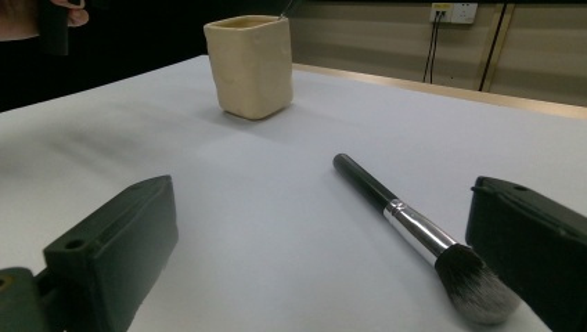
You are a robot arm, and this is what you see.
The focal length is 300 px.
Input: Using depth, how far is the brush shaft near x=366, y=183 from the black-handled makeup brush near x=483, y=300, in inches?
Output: Somewhere around 4.3in.
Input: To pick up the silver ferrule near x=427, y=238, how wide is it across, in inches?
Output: About 0.7in, judging by the image.
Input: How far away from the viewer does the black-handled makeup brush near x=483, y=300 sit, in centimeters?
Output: 14.7cm, roughly.
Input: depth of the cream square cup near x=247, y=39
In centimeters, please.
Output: Maybe 31.6cm.
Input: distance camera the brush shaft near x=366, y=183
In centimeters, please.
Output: Approximately 23.7cm.
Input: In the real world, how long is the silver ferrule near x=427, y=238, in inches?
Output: Around 1.9in, longest side.
